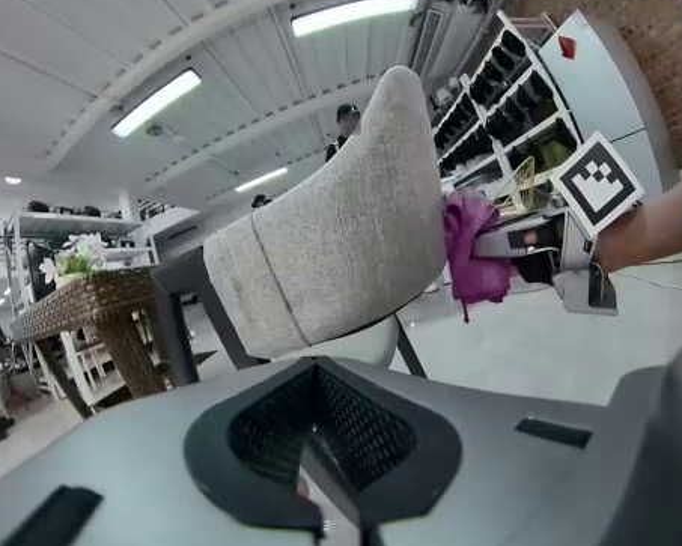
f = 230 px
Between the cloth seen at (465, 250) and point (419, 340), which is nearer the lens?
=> the cloth seen at (465, 250)
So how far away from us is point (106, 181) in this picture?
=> 2403 millimeters
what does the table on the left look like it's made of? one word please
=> wicker
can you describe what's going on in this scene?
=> it's a bright indoor space with strip lights on the ceiling, shelves full of dark items and a light grey padded chair in the middle. on the right, an arm wearing a gripper device with a black and white marker is holding something purple and soft against the chair. there's also a table with white flowers on the left and someone in a dark cap in the background.
